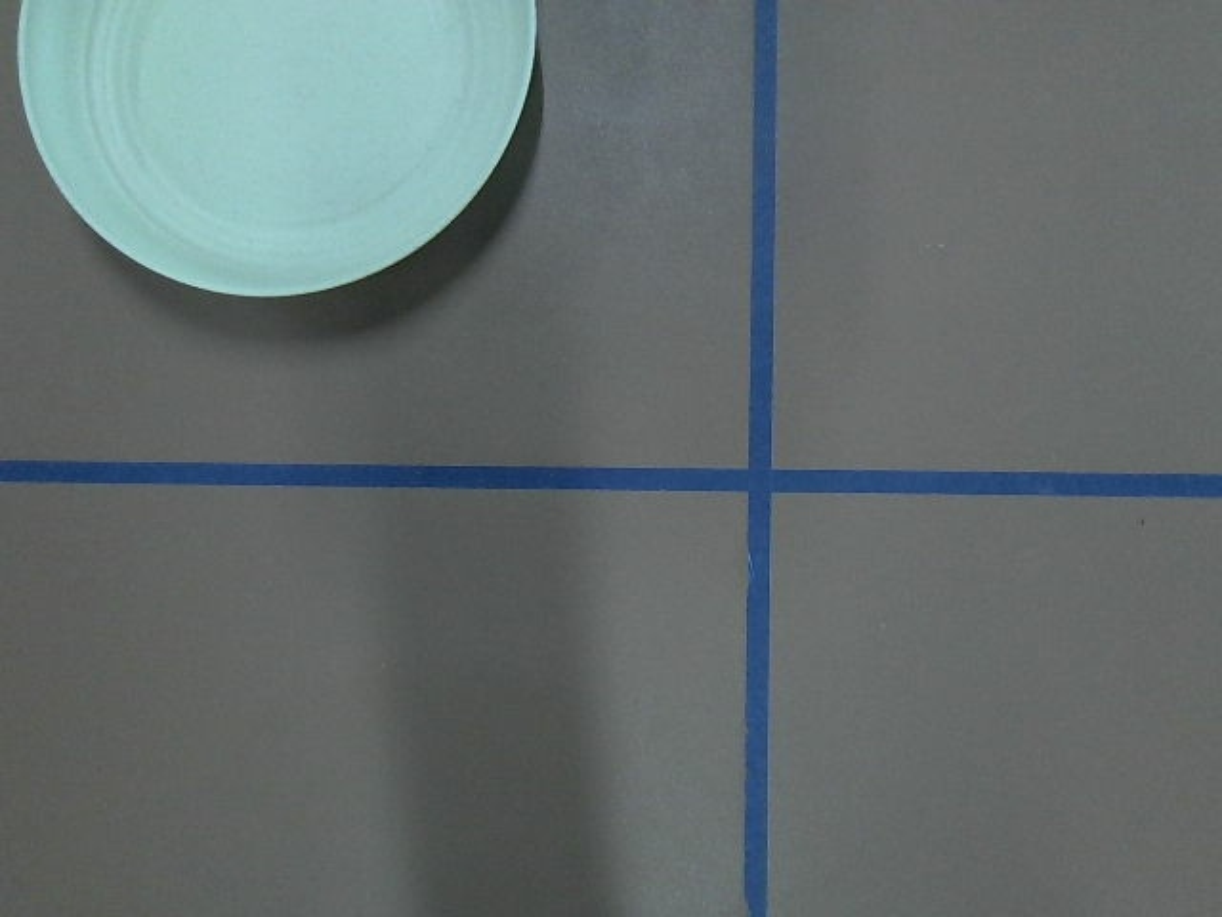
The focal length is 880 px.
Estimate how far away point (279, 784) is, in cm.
40.0
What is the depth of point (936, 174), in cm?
38.9
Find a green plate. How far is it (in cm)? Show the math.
Location: (260, 148)
Endpoints: (39, 148), (505, 148)
Size in the image = 505 - 39 = 466 px
Real size ~ 20.4 cm
Distance from the camera = focal length * real size / size in the image = 880 * 20.4 / 466 = 38.5 cm
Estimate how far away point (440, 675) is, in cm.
39.7
